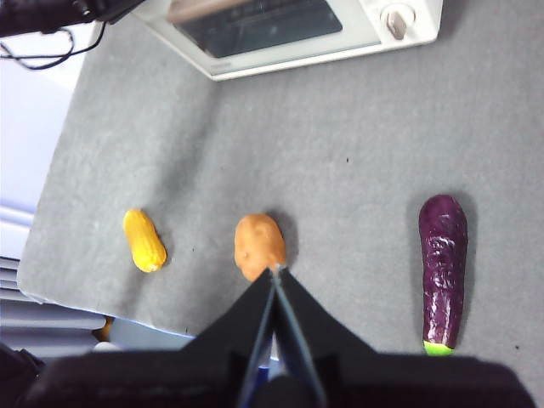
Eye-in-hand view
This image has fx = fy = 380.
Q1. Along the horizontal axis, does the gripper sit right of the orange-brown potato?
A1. Yep

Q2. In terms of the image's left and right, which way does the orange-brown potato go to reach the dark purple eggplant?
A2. Right

